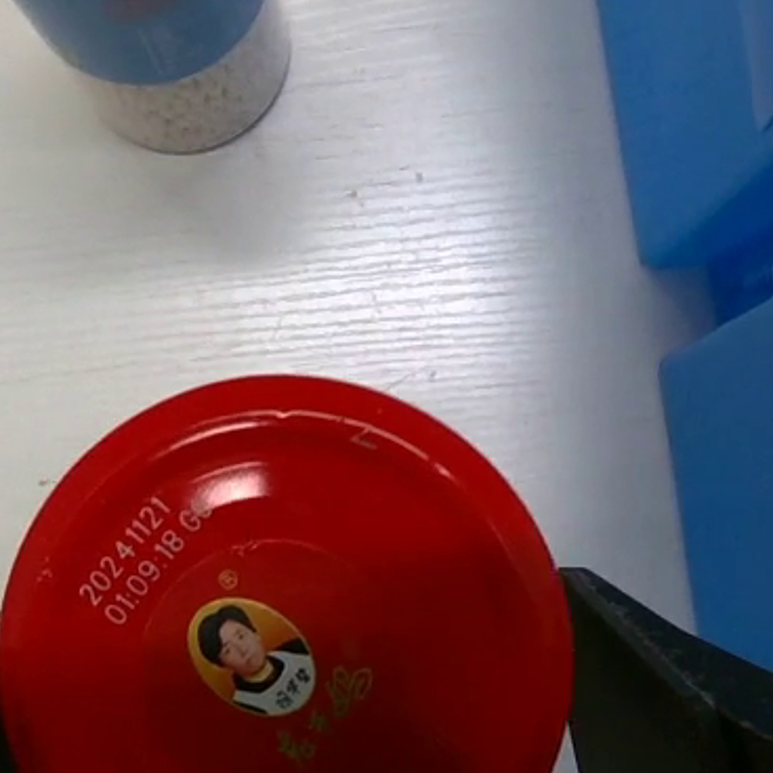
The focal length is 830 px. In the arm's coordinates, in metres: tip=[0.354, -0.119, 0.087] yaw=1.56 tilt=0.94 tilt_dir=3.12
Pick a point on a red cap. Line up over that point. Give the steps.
Red cap: at (286, 660)
Where the gripper would land: (336, 583)
Offset right in the picture ~ -0.004 m
Offset up in the picture ~ -0.005 m
Picture right, in the arm's axes = (cos(yaw), sin(yaw)) = (cos(1.56), sin(1.56)) = (0.011, 1.000)
Picture up, in the arm's axes = (-sin(yaw), cos(yaw)) = (-1.000, 0.011)
Move = offset right * picture right + offset up * picture up = -0.004 * (0.011, 1.000) + (-0.005) * (-1.000, 0.011) = (0.005, -0.004) m
New position = tip + move = (0.354, -0.119) + (0.005, -0.004) = (0.359, -0.123) m
Distance to move = sqrt(0.005**2 + (-0.004)**2) = 0.006 m
Already lined up (within 0.02 m)? 0.006 < 0.02, so yes
